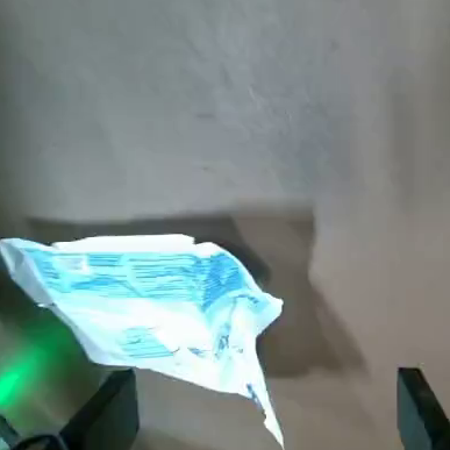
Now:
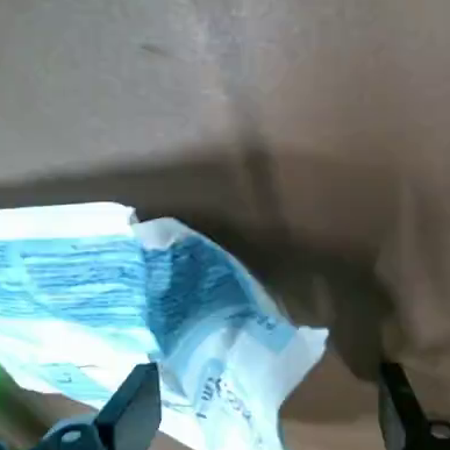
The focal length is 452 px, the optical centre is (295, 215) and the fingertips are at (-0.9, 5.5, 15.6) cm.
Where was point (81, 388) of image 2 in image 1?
[144, 347]
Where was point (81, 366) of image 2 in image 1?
[150, 328]
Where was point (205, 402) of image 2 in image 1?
[219, 350]
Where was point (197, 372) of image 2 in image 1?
[216, 331]
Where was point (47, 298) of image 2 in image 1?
[139, 284]
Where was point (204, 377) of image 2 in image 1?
[219, 335]
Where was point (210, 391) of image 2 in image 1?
[222, 344]
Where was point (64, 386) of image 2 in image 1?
[131, 347]
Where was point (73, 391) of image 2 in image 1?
[136, 351]
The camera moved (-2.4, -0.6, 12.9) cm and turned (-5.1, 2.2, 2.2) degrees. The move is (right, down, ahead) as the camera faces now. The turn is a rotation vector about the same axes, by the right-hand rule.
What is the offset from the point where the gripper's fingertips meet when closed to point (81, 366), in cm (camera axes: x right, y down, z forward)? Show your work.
Match in image 1: (150, 328)
Lens distortion: small
With the camera's turn undone = (150, 328) rotated by (5.1, -2.2, -2.2) degrees = (137, 293)
Shift in y = 293 - 366 = -73 px
Pixels from centre = 293 - 215 = 78 px
Depth = (focal length · move down - pixels from centre · move ahead) / shift = (452 · (-0.6) - 78 · 12.9) / (-73) = (-271.2 - 1006.2) / (-73) = -1277.4 / (-73) = 17.5 cm
Right of the camera = (x - centre x) · depth / focal length = (81 - 295) · 17.5 / 452 = -8.3 cm
Down from the camera = (y - centre y) · depth / focal length = (366 - 215) · 17.5 / 452 = 5.8 cm
From the fingertips = (right, down, depth) - fingertips = (-8.3, 5.8, 17.5) - (-0.9, 5.5, 15.6) = (-7.4, 0.3, 1.9) cm
Between the fingers? no
